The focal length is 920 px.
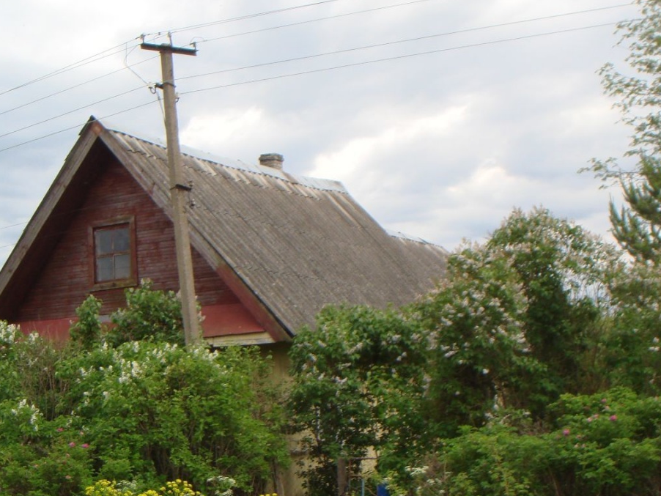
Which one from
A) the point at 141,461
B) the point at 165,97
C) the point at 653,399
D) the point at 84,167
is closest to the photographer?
the point at 653,399

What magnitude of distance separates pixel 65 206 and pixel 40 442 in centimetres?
740

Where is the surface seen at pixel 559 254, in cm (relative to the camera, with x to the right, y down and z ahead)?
(315, 9, 1256)

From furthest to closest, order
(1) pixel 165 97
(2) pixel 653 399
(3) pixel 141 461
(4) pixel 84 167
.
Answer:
(4) pixel 84 167, (1) pixel 165 97, (3) pixel 141 461, (2) pixel 653 399

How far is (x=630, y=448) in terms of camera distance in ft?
26.1

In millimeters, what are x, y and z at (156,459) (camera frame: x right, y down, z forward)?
(-2270, 2763, 11946)

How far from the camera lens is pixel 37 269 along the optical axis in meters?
19.0

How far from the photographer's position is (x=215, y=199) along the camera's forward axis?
18.0 meters

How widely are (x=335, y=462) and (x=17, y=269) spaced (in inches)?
336

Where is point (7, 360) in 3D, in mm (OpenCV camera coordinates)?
(-4898, 1716, 14018)

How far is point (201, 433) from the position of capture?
11727 mm

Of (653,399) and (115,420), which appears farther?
(115,420)

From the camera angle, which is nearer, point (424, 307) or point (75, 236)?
point (424, 307)

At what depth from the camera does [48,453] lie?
11.5m

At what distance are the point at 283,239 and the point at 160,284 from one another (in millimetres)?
2626

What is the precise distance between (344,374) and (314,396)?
531mm

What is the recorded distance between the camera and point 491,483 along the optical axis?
28.5 ft

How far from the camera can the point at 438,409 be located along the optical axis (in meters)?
12.3

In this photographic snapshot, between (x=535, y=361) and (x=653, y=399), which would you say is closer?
(x=653, y=399)

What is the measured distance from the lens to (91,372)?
1260 centimetres

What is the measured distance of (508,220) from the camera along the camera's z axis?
12.8 meters

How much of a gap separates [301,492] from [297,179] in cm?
1025

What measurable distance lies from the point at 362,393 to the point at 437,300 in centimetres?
191
